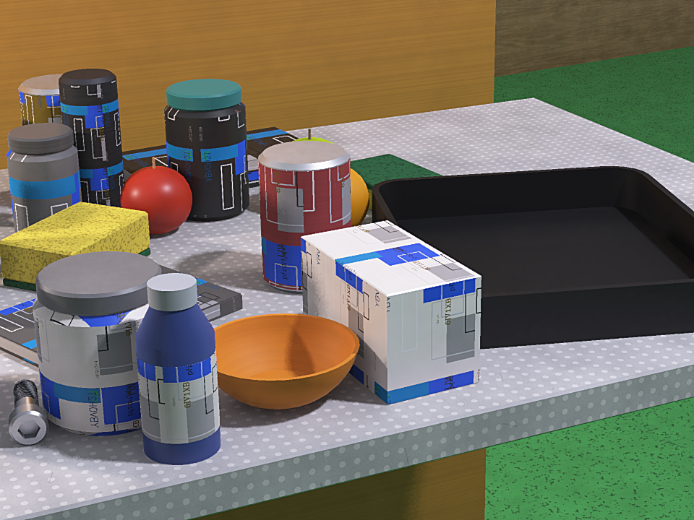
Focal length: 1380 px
More than 20 inches between the camera and the bolt @ (27,415)?
[a] Yes [b] No
Answer:
a
More than 20 inches between the camera and the jar @ (92,339)?
[a] No [b] Yes
Answer:
b
More than 110 inches between the camera and the sponge @ (71,239)?
[a] Yes [b] No
Answer:
b
More than 100 inches between the camera and the surface at (582,82)?
[a] Yes [b] No
Answer:
a
More than 30 inches between the camera and the surface at (341,325)?
[a] Yes [b] No
Answer:
a
More than 66 inches between the camera and the surface at (32,362)?
[a] Yes [b] No
Answer:
b
Which is further off, the surface at (504,266) or the surface at (186,341)?
[a] the surface at (504,266) [b] the surface at (186,341)
Answer:
a
